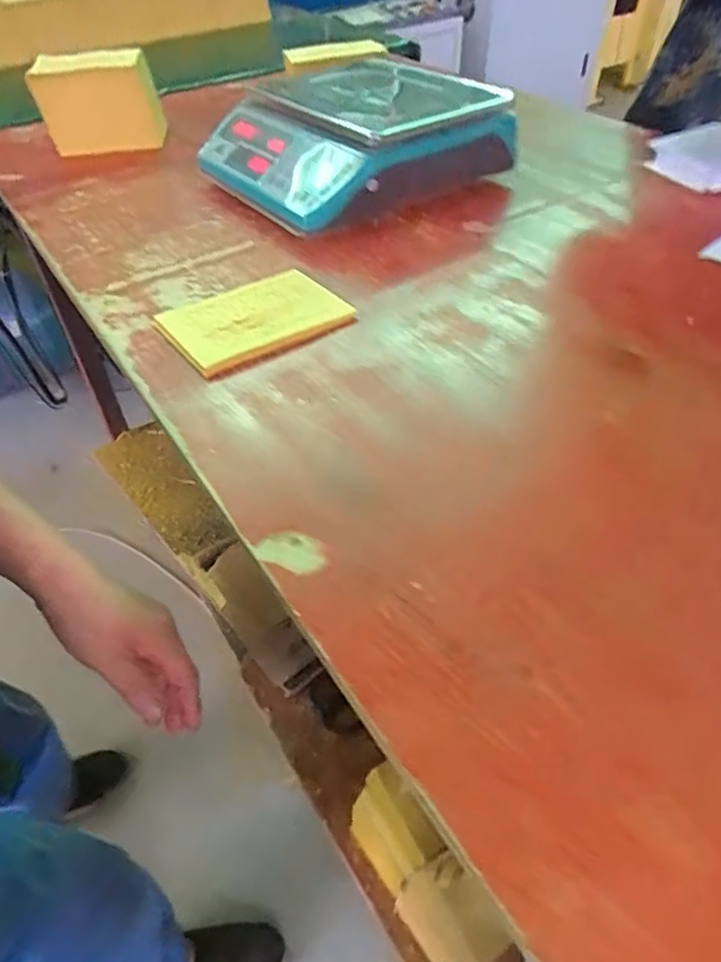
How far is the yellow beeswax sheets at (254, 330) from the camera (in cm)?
58.2
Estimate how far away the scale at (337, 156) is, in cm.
79.0
